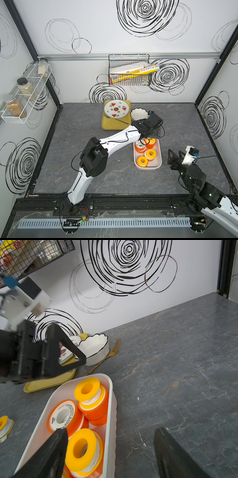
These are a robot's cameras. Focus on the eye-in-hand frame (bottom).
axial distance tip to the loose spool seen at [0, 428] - 0.19m
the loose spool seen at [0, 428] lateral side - left
